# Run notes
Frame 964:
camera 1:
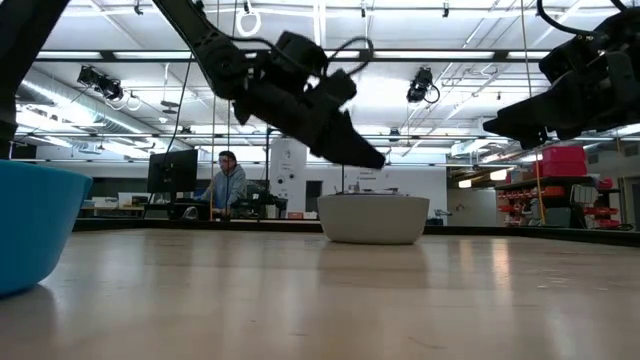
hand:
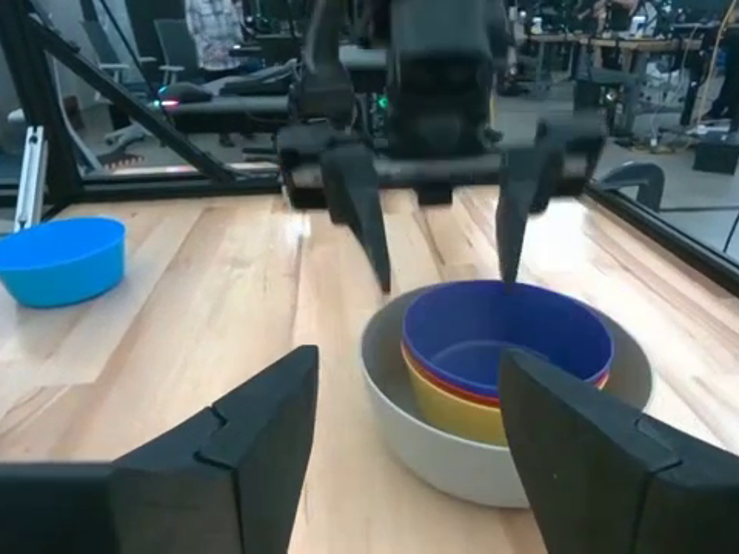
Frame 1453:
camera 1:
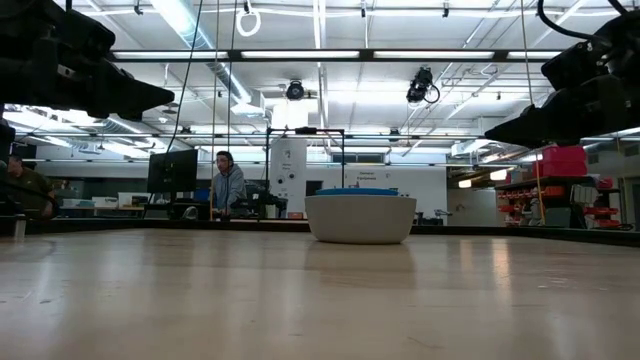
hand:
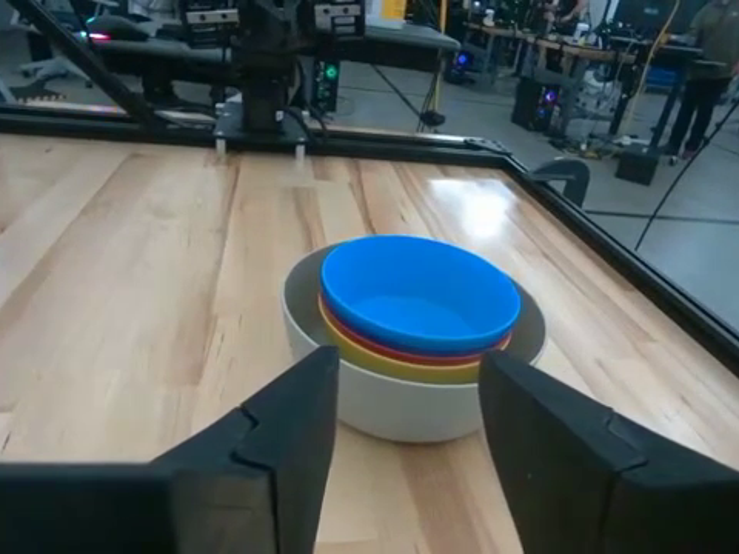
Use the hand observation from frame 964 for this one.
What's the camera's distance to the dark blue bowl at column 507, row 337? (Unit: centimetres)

That's 31.8 cm.

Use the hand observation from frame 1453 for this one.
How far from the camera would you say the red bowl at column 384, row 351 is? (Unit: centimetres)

I'd say 25.4 cm.

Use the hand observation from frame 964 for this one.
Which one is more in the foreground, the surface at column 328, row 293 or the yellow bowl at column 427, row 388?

The yellow bowl at column 427, row 388, by the look of it.

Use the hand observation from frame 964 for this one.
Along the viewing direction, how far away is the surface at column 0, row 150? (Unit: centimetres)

Roughly 222.7 cm.

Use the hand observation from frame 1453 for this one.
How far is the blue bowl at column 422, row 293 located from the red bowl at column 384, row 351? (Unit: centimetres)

It's about 10.6 cm.

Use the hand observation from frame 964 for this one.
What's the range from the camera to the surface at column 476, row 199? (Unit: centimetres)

Its depth is about 69.0 cm.

